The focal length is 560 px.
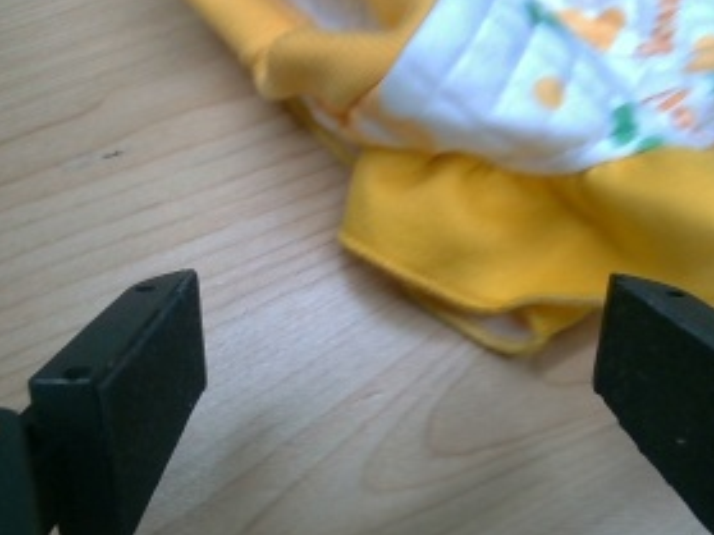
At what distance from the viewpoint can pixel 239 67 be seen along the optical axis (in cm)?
17.3

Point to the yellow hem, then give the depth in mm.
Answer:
(561,241), 134 mm

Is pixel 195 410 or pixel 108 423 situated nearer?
pixel 108 423

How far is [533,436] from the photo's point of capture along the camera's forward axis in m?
0.125

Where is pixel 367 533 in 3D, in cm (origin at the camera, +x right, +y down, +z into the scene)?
(0.2, 5.5, 11.4)

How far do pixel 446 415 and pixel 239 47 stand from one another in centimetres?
11.1

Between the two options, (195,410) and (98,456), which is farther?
(195,410)

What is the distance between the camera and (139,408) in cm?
7.2

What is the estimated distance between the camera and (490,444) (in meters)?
0.123

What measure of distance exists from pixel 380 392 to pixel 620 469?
0.182 feet

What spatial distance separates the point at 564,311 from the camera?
131mm

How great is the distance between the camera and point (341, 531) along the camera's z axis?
0.113 m

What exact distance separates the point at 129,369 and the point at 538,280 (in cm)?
9.6

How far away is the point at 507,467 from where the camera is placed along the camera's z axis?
12.1 cm

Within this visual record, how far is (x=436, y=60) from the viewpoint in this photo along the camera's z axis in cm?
11.5

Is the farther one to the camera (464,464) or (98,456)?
(464,464)

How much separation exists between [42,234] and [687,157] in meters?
0.155

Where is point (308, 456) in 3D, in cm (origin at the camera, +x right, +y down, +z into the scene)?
(-1.1, 4.1, 12.0)
